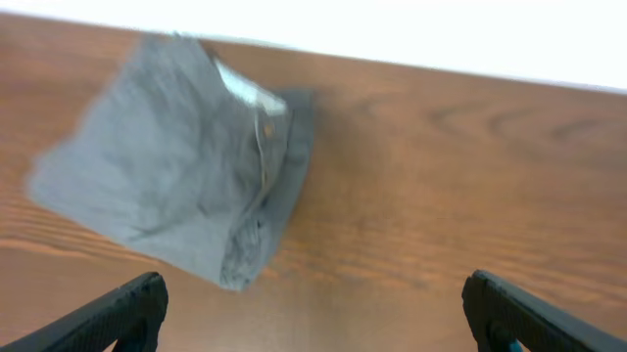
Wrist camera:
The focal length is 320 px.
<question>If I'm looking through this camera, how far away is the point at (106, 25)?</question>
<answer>0.492 m</answer>
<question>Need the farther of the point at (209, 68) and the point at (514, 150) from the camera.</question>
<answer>The point at (514, 150)</answer>
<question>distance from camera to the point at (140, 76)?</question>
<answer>0.372 m</answer>
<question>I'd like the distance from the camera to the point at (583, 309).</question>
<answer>0.390 m</answer>
